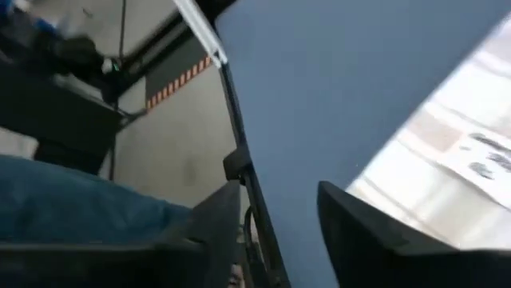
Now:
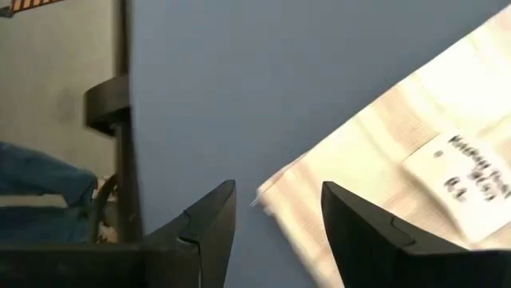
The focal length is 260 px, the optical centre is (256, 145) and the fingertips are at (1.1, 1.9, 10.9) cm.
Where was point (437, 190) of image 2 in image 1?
[467, 176]
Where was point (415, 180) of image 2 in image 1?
[453, 172]
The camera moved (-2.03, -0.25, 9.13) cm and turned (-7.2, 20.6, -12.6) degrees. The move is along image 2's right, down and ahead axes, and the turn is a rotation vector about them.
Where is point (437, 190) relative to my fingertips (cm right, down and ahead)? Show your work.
Match in image 1: (467, 176)
Lens distortion: small
Corrected for the turn = (467, 176) rotated by (7.2, -20.6, 12.6) degrees = (336, 168)
Shift in x = 336 - 437 = -101 px
Pixels from centre = 336 - 256 = 80 px
Depth = (focal length × move right - pixels from centre × move ahead) / shift = (260 × (-2.03) - 80 × 9.13) / (-101) = (-527.8 - 730.4) / (-101) = -1258.2 / (-101) = 12.5 cm
Right of the camera ≈ 8.9 cm
Down from the camera ≈ 2.2 cm
Offset = (right, down, depth) - fingertips = (8.9, 2.2, 12.5) - (1.1, 1.9, 10.9) = (7.8, 0.3, 1.6) cm
Between the fingers? no
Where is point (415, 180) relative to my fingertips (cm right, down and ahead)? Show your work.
Match in image 1: (453, 172)
Lens distortion: small
Corrected for the turn = (453, 172) rotated by (7.2, -20.6, 12.6) degrees = (327, 163)
Shift in x = 327 - 415 = -88 px
Pixels from centre = 327 - 256 = 71 px
Depth = (focal length × move right - pixels from centre × move ahead) / shift = (260 × (-2.03) - 71 × 9.13) / (-88) = (-527.8 - 648.23) / (-88) = -1176.03 / (-88) = 13.4 cm
Right of the camera = (x - centre x) × depth / focal length = (415 - 256) × 13.4 / 260 = 8.2 cm
Down from the camera = (y - centre y) × depth / focal length = (180 - 145) × 13.4 / 260 = 1.8 cm
Offset = (right, down, depth) - fingertips = (8.2, 1.8, 13.4) - (1.1, 1.9, 10.9) = (7.1, -0.1, 2.5) cm
Between the fingers? no
